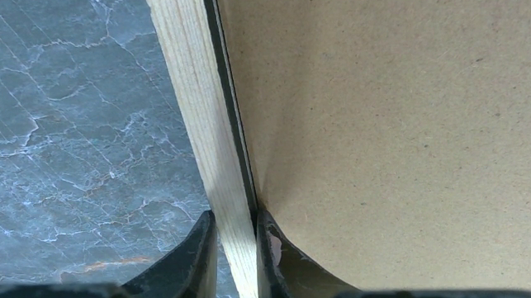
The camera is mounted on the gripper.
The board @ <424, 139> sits 7.7 cm from the gripper's fingertips.
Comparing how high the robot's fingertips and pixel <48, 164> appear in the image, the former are lower.
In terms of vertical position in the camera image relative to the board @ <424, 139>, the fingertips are further down.
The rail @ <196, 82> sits 6.1 cm from the gripper's fingertips.
